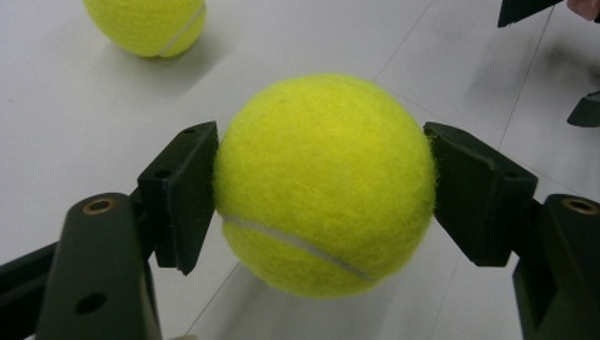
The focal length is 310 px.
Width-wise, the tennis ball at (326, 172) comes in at 67 mm.
